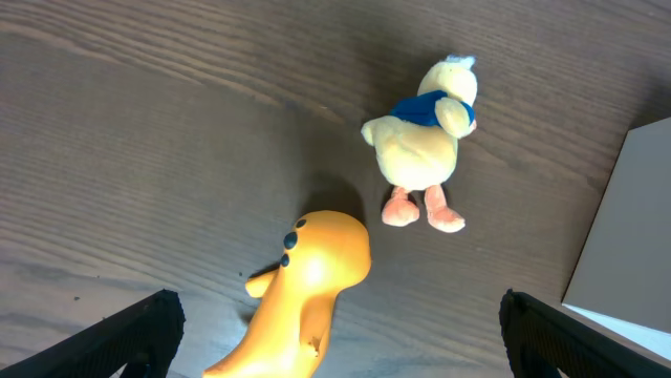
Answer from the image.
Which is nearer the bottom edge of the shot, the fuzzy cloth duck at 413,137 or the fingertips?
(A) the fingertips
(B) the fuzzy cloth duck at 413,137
A
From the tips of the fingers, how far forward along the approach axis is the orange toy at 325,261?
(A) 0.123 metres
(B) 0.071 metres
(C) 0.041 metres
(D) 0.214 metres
A
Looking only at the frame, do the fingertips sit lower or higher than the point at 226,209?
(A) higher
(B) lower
B
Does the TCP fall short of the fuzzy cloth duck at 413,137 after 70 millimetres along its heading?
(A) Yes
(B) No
A
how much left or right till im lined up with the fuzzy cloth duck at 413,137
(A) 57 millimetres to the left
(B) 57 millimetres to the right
B
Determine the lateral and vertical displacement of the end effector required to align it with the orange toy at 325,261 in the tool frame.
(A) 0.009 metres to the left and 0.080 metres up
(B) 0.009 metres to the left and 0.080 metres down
B
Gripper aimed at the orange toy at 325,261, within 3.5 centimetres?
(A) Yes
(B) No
B
